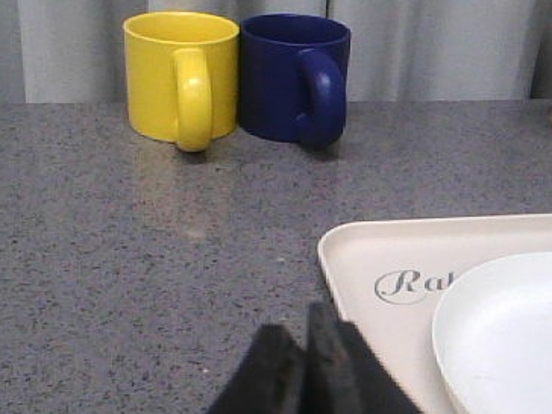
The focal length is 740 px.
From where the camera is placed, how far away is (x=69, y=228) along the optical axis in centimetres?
46.6

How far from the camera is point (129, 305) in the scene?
0.397 metres

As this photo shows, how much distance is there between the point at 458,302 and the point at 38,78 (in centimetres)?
41.9

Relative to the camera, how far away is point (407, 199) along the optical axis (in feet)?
1.685

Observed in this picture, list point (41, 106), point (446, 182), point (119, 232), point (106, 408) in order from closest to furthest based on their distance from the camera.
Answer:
point (106, 408) < point (119, 232) < point (446, 182) < point (41, 106)

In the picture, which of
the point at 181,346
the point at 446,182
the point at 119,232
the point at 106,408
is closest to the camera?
the point at 106,408

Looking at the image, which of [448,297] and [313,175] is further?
[313,175]

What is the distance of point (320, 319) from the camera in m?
0.117

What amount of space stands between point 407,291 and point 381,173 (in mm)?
150

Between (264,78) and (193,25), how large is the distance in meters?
0.089

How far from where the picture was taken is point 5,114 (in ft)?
2.040

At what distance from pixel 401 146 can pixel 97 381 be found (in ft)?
1.094

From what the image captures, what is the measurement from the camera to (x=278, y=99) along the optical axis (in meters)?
0.572

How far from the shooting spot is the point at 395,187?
1.744 ft

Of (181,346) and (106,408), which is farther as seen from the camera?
(181,346)

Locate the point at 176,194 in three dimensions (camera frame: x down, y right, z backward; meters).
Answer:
(-0.008, -0.067, -0.508)

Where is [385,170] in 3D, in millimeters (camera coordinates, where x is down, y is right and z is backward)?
(-27, 82, -553)

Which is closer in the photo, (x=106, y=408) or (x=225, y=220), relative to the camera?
(x=106, y=408)

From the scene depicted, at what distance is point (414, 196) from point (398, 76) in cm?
20.3

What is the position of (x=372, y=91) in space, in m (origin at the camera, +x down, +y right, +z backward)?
(-0.107, 0.090, -0.688)

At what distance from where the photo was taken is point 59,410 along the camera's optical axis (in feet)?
1.081

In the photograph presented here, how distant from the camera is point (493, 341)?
376mm

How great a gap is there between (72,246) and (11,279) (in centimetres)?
4.3
